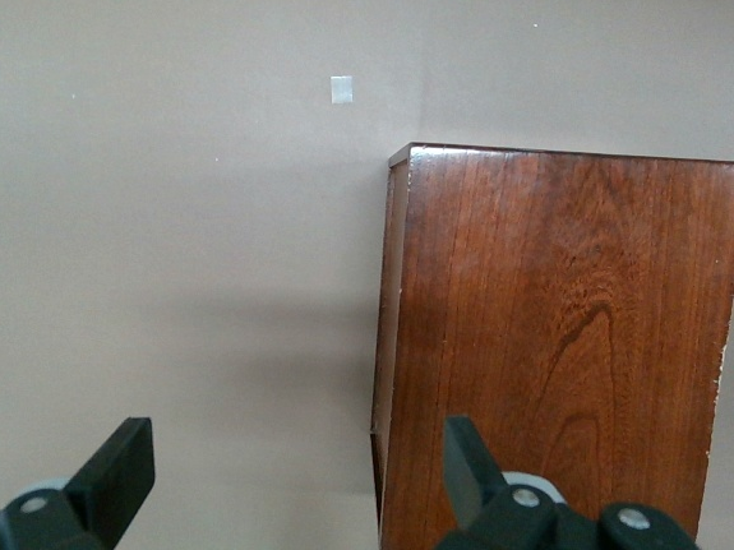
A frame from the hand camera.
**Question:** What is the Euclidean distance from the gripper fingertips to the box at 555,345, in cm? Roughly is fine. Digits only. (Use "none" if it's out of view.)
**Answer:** 29

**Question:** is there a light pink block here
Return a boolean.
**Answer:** false

